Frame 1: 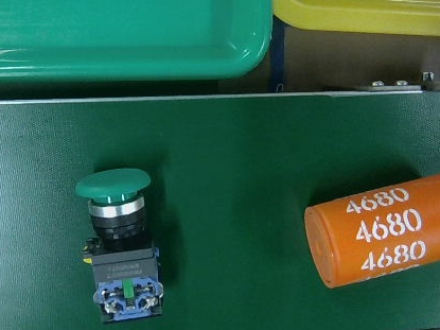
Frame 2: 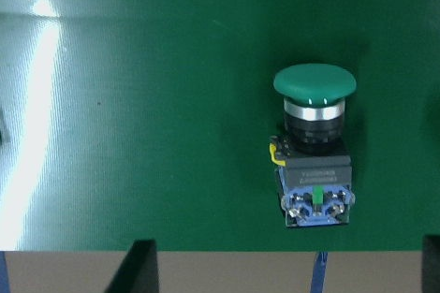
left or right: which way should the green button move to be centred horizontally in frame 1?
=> right
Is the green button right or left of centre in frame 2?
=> right
